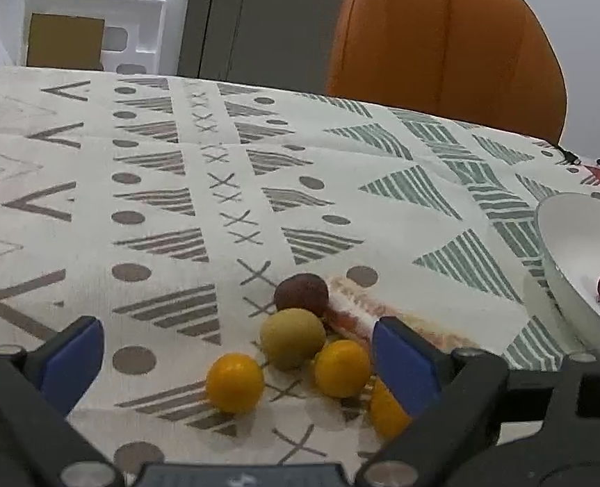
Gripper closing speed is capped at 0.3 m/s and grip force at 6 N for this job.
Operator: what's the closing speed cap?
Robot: The closing speed is capped at 0.3 m/s.
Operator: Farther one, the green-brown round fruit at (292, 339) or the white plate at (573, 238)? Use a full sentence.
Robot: Between the white plate at (573, 238) and the green-brown round fruit at (292, 339), the one that lies farther from the camera is the white plate.
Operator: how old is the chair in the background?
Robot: can't tell from the photo
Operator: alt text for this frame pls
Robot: Gripper fingers near a cluster of small round fruits on a patterned tablecloth.
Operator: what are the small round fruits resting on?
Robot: a patterned tablecloth
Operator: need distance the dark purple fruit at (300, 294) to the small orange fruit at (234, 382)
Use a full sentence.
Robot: The dark purple fruit at (300, 294) and the small orange fruit at (234, 382) sit about 6.2cm from each other.
